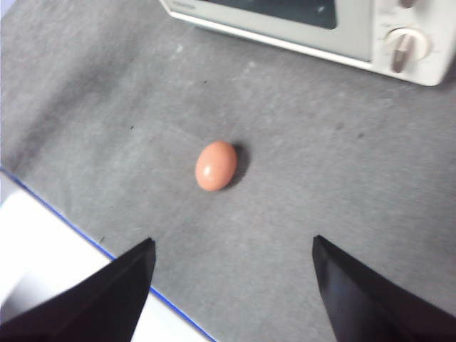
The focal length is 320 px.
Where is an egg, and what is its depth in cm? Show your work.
Position in the image: (217, 160)
Edges: (208, 190), (224, 142)
Apparent size = √((224 - 208)² + (190 - 142)²) = 51 px
Actual size ≈ 5.7 cm
Distance = focal length · actual size / apparent size = 320 · 5.7 / 51 = 35.8 cm
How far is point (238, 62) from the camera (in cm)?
43.0
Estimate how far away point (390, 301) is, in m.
0.077
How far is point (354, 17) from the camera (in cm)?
28.9
